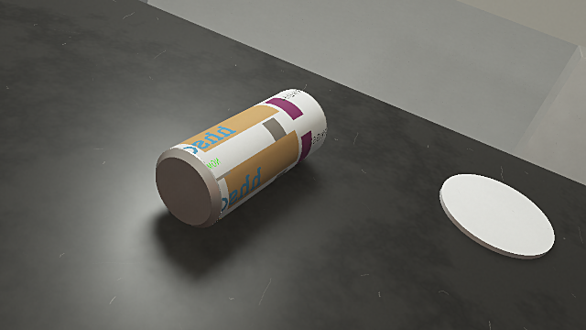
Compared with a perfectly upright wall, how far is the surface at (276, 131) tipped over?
59 deg
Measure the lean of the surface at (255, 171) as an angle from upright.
26 deg
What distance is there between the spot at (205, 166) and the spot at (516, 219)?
26.4 cm
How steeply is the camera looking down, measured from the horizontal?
35 deg
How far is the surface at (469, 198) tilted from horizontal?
0 deg
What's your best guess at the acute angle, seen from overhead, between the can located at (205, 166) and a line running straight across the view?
56 deg
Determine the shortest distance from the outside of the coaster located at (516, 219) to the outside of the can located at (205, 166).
10.7 cm
